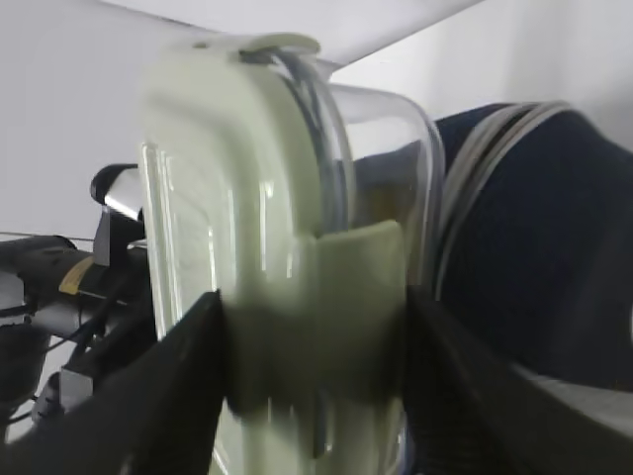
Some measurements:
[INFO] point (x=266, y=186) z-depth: 0.099 metres
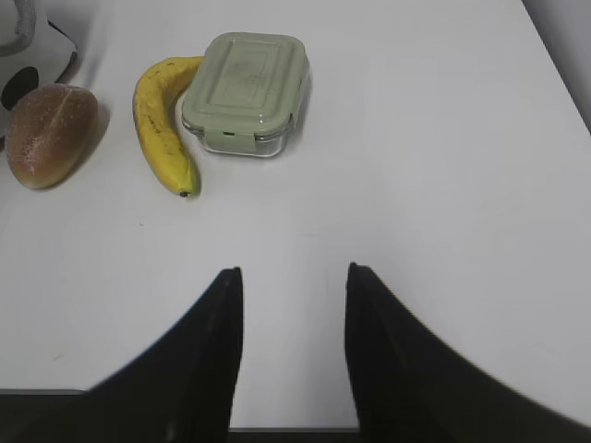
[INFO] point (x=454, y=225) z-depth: 0.397 metres
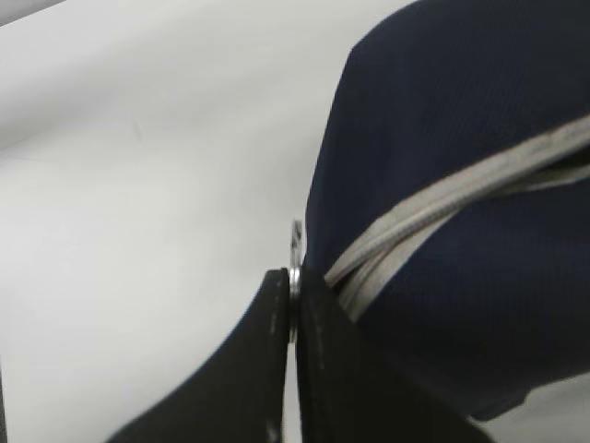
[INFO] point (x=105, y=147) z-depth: 0.456 metres
